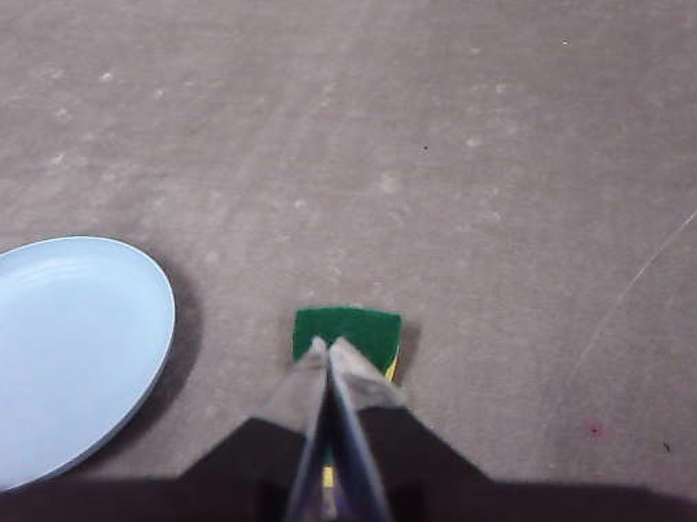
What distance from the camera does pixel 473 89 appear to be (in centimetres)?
58.4

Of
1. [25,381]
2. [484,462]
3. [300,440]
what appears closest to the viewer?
[300,440]

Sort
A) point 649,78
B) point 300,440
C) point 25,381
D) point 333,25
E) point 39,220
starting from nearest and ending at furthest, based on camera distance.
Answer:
point 300,440 → point 25,381 → point 39,220 → point 649,78 → point 333,25

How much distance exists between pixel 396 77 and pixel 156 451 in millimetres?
414

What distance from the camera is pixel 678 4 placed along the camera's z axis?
0.646 m

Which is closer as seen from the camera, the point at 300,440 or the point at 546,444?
the point at 300,440

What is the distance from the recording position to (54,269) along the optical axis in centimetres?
46.5

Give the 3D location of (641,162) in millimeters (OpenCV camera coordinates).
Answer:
(229, -77, 493)

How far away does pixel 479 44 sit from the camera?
0.636 m

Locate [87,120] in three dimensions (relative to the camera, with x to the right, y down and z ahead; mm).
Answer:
(-264, -142, 616)

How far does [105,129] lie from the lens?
0.602 m

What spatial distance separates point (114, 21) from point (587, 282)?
0.643m

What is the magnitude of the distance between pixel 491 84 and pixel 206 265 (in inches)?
12.57

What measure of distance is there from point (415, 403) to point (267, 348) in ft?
0.345

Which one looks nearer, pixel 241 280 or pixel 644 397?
pixel 644 397

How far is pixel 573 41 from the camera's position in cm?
62.1

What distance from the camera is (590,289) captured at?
0.419 m

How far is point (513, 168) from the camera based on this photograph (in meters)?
0.506

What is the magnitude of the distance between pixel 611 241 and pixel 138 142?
421 millimetres

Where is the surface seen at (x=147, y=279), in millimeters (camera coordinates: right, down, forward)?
(-143, 13, 438)

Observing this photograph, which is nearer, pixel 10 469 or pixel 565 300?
pixel 10 469

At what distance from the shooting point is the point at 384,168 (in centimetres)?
52.2

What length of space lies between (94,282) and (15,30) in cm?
49.5
